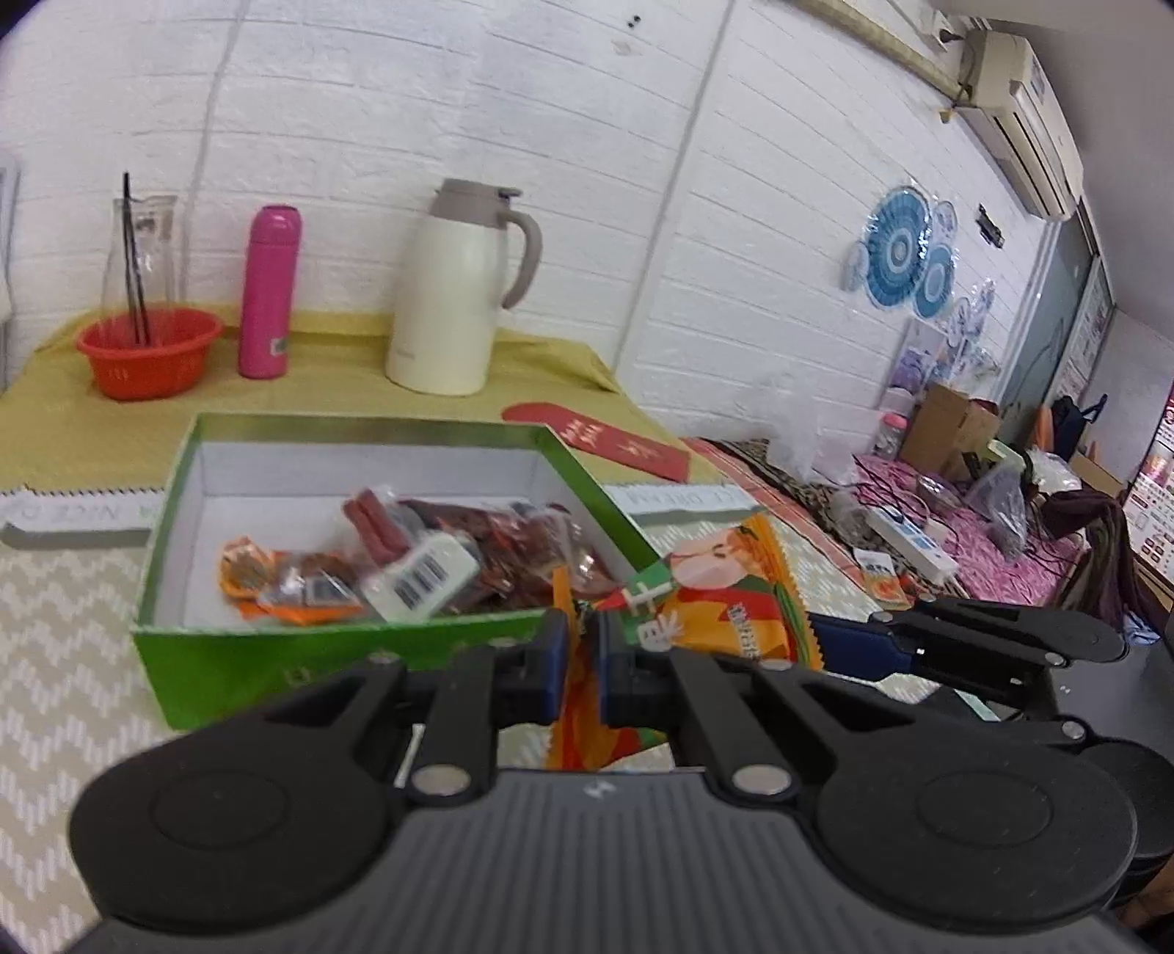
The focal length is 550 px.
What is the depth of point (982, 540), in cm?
102.5
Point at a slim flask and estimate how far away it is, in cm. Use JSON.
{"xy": [268, 294], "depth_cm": 48.6}
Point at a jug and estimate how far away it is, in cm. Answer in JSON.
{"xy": [455, 294], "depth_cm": 57.3}
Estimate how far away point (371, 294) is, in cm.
62.7
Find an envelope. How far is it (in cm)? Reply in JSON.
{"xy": [602, 441], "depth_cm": 62.2}
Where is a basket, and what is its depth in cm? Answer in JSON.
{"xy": [147, 357], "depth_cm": 36.5}
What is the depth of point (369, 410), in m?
0.54
